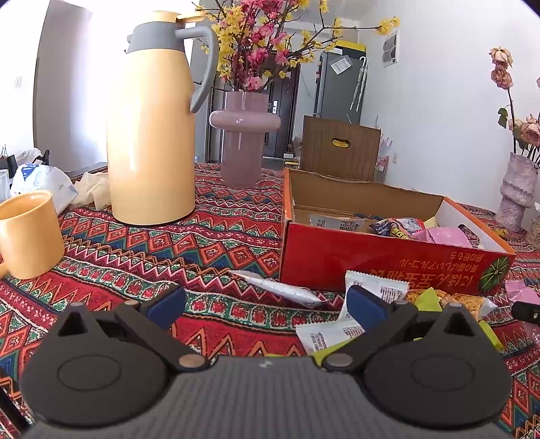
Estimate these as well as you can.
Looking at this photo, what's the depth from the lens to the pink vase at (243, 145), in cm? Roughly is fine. 49cm
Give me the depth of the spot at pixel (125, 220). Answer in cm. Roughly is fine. 32cm
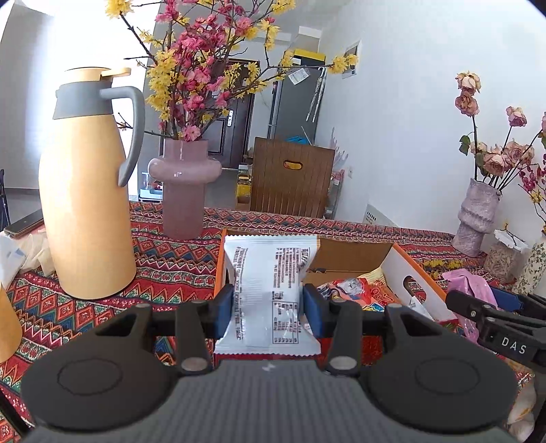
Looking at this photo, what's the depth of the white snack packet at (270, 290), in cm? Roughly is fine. 13cm
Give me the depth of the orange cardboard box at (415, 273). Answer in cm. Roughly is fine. 38cm
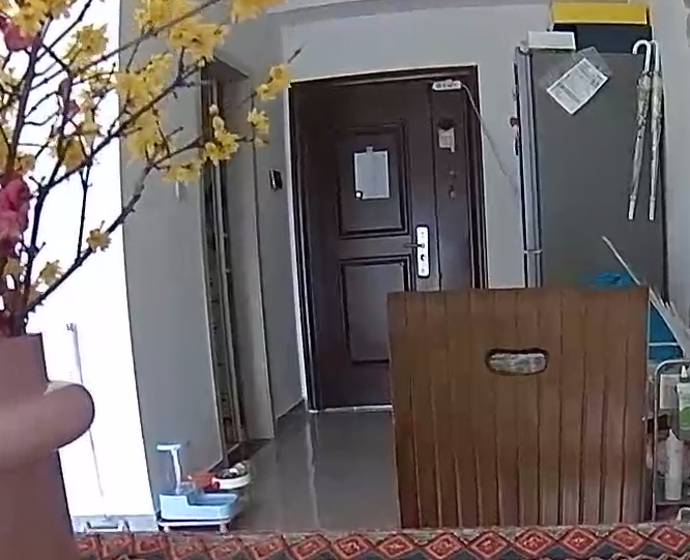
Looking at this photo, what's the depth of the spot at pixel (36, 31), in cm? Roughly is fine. 46cm
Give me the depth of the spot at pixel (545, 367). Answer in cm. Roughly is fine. 110cm
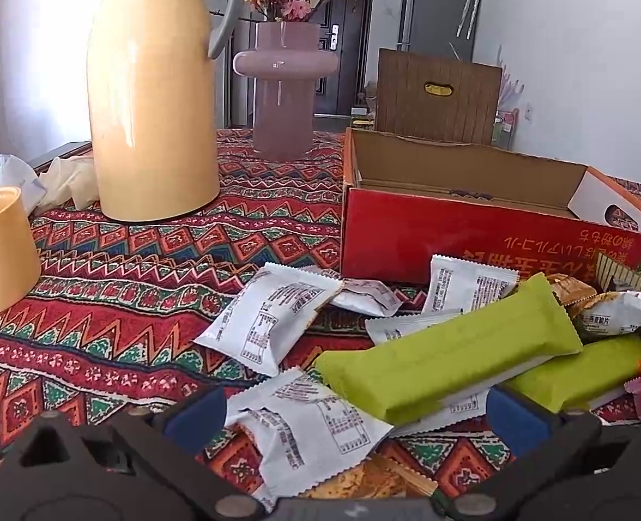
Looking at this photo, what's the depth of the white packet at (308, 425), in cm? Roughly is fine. 16cm
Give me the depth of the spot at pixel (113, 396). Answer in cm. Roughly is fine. 20cm
